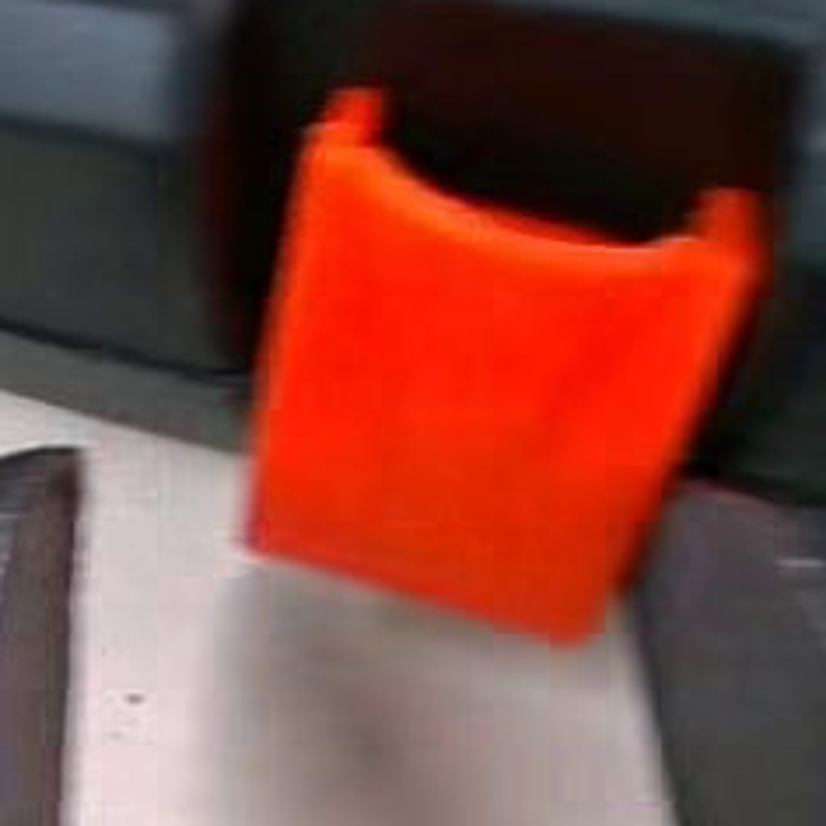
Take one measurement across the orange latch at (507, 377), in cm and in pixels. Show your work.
Actual size ≈ 2.9 cm
Edges: (270, 314), (693, 427)
Size in pixels = √((693 - 270)² + (427 - 314)²) = 438 px
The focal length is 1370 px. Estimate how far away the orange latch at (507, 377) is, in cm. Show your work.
Depth = focal length · actual size / size in pixels = 1370 · 2.9 / 438 = 9.1 cm
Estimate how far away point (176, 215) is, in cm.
9.3
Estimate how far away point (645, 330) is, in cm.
8.4
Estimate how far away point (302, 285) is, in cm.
9.1
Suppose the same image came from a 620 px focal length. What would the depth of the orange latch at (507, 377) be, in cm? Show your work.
Depth = focal length · actual size / size in pixels = 620 · 2.9 / 438 = 4.1 cm
